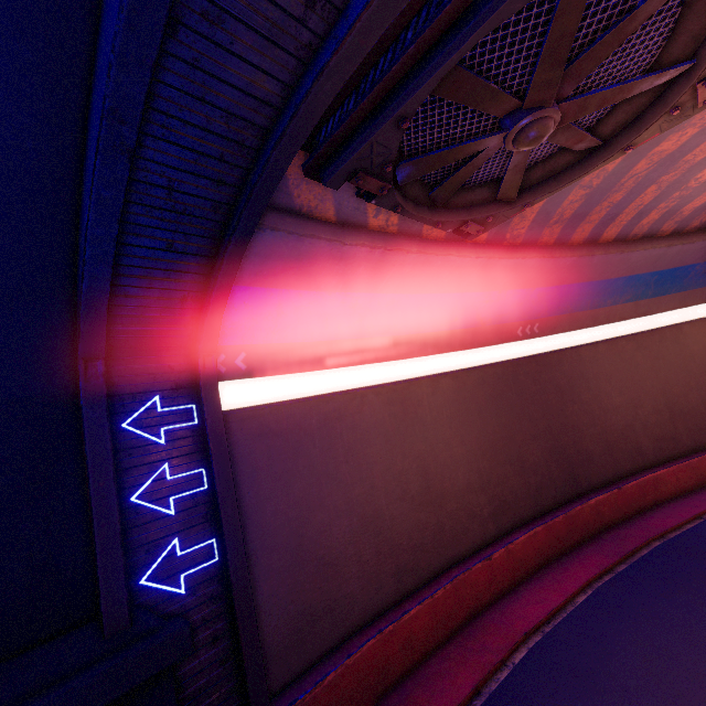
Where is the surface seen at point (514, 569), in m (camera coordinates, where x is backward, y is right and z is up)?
(-12.20, 5.59, -7.49)

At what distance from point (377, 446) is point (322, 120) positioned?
29.3ft

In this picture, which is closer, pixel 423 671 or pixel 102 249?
pixel 102 249

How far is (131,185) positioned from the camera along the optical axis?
5.32 m

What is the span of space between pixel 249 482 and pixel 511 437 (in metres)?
10.8

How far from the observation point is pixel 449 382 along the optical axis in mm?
13805

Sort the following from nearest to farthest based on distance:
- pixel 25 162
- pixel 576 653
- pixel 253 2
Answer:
pixel 253 2, pixel 25 162, pixel 576 653

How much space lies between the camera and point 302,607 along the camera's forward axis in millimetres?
8680

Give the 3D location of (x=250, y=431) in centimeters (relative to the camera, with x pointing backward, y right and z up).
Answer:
(-907, -262, -203)

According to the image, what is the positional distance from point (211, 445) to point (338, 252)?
212 inches

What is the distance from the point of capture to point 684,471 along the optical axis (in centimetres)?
1638

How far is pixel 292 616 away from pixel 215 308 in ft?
24.5

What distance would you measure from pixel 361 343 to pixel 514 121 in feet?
22.9

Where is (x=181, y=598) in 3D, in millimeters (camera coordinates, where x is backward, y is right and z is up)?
(-6703, -3257, -4661)

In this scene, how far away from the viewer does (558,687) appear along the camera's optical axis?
7.99m

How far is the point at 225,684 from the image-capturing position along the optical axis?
6.78 metres

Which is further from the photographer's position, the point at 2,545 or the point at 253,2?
the point at 2,545

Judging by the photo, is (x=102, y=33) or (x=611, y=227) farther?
(x=611, y=227)

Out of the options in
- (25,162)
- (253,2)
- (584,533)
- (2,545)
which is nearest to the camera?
(253,2)

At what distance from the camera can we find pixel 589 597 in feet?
35.4

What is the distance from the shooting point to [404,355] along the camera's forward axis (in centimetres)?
1266

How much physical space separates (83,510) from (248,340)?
4651mm

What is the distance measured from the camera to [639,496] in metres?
15.5
